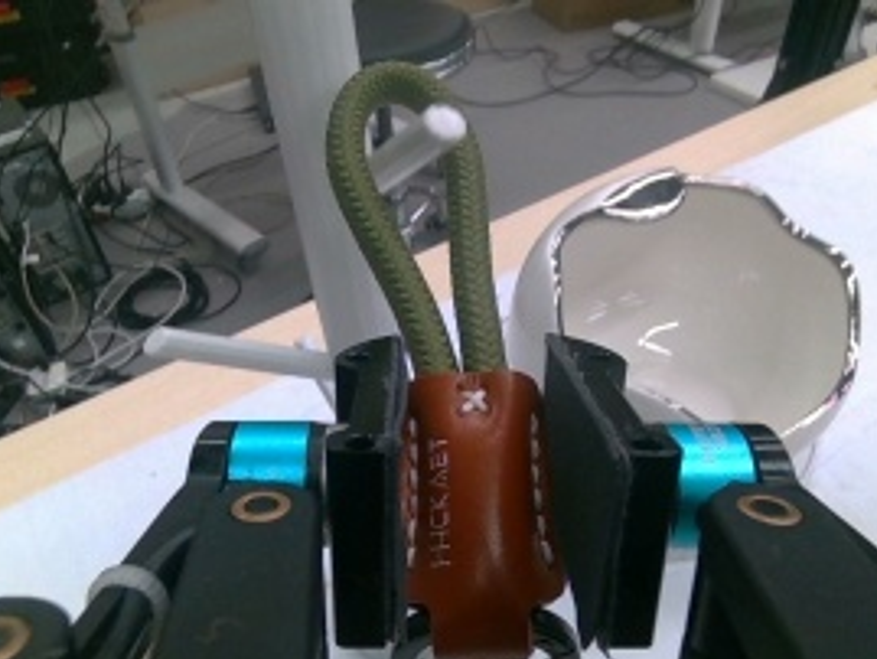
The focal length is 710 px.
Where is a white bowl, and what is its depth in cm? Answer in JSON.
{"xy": [676, 275], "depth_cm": 32.6}
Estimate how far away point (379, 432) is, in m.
0.084
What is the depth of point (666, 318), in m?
0.328
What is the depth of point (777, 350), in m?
0.298
